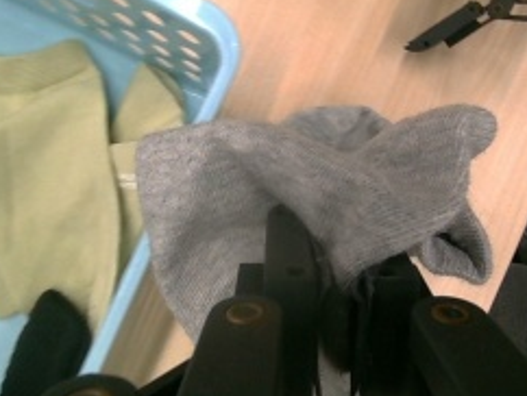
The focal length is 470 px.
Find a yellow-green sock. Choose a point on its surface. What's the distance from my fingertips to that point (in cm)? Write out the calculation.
Where the fingertips would meet: at (317, 240), depth ≈ 11.4 cm
Yellow-green sock: at (20, 166), depth ≈ 22.9 cm
Ahead = object depth − fingertip depth = 22.9 − 11.4 = 11.5 cm
Right of the fingertips ≈ -13.4 cm
Down from the fingertips ≈ -2.8 cm
Straight-line distance = √(ahead² + right² + down²) = √(11.5² + (-13.4)² + (-2.8)²) = 17.9 cm
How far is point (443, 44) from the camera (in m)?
0.271
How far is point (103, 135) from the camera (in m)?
0.224
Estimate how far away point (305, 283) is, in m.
0.077
